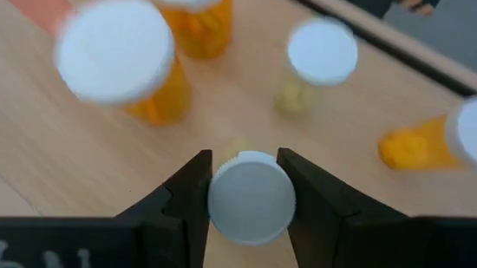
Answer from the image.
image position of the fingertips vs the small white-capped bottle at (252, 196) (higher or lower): Higher
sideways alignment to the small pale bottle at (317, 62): Right 1.1 inches
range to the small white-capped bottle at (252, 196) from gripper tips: 0.9 inches
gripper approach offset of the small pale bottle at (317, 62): 0.4 inches
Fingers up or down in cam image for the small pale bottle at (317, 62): Up
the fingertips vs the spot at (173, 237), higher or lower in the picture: Higher
